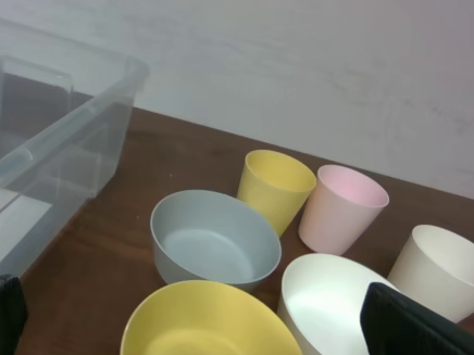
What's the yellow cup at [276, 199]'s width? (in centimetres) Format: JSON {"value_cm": 6.8}
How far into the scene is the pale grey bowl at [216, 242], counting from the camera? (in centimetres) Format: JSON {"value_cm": 36.6}
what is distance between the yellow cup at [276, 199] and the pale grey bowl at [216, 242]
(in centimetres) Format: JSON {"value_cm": 7.7}
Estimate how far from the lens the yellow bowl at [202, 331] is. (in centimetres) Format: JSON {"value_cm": 27.0}
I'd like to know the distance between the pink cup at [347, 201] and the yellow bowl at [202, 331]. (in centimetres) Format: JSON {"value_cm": 18.6}
